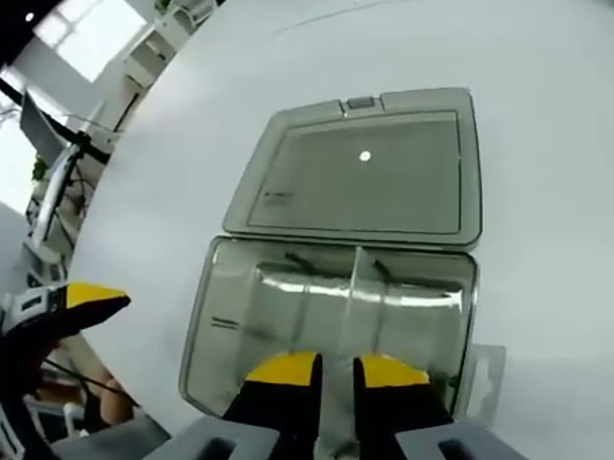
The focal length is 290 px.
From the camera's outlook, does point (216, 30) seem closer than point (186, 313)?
No

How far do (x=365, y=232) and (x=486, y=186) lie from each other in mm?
90

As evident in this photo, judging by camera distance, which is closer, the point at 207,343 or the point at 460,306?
the point at 460,306

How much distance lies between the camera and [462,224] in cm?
12.7

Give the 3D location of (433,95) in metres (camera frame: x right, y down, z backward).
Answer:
(0.085, -0.094, -0.167)

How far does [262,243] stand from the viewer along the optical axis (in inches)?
7.21

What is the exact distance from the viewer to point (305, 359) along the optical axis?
3.97 inches

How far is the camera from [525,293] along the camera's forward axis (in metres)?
0.12

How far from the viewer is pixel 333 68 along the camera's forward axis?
0.919 ft

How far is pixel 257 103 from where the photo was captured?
32.3 cm

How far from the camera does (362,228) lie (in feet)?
0.52

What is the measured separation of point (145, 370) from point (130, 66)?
15.953ft

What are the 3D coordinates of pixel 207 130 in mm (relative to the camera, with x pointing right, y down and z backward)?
(-140, -136, -360)

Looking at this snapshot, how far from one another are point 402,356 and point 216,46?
68.6 cm

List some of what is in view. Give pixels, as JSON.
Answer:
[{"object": "loose clear divider", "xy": [483, 381]}]

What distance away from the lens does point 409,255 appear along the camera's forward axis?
133 mm

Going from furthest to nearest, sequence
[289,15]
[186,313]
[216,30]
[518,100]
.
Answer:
[216,30] → [289,15] → [186,313] → [518,100]

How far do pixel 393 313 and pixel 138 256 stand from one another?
1.079 feet
